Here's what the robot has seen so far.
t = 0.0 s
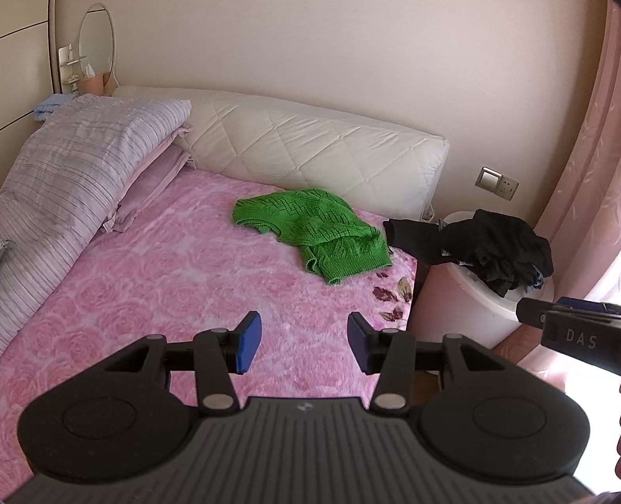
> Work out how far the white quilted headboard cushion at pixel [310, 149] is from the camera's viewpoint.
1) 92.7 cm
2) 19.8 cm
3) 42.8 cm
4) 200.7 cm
1) 92.7 cm
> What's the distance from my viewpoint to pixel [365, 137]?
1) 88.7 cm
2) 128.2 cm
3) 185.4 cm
1) 88.7 cm
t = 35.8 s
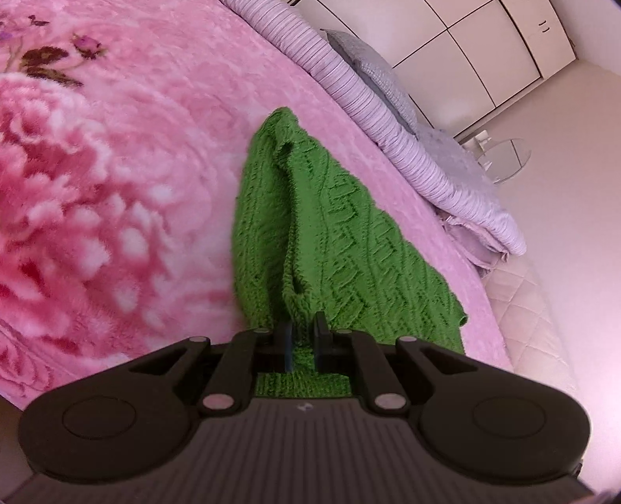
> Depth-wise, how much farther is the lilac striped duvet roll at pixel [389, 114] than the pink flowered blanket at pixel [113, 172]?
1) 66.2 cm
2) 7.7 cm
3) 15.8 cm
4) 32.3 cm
1) 66.2 cm
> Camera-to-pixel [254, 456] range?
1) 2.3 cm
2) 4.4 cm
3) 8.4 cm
2) 4.4 cm
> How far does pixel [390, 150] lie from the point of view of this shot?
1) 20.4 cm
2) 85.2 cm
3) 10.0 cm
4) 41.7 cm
2) 85.2 cm
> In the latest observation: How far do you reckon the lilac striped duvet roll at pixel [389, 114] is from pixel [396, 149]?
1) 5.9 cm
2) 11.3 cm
2) 11.3 cm
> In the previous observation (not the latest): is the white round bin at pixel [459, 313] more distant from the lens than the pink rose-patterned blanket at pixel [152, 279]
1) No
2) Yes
2) Yes
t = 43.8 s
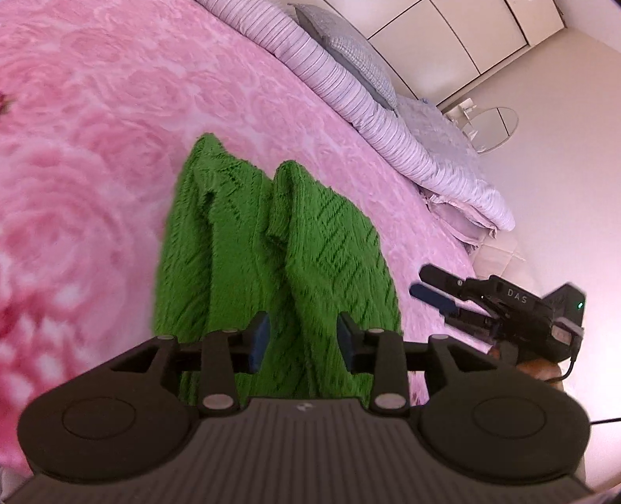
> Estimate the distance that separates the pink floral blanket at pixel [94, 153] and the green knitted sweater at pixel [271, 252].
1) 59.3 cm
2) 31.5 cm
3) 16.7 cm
3) 16.7 cm
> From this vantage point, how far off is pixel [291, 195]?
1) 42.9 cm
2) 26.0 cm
2) 26.0 cm
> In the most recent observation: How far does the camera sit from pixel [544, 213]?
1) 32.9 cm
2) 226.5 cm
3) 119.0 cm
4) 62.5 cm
3) 119.0 cm
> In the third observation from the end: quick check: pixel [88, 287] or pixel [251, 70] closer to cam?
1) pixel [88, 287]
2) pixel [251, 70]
1) pixel [88, 287]
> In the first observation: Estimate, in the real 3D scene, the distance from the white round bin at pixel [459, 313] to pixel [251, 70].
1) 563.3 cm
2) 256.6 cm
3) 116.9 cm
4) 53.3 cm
3) 116.9 cm
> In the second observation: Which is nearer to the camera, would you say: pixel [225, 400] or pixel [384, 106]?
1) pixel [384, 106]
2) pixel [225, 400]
2) pixel [225, 400]
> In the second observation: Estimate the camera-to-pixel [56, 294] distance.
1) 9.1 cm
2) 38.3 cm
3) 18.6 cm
1) 9.1 cm
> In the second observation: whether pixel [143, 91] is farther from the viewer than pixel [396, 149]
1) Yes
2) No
2) No
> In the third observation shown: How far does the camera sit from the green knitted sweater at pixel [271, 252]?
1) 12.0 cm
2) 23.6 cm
2) 23.6 cm
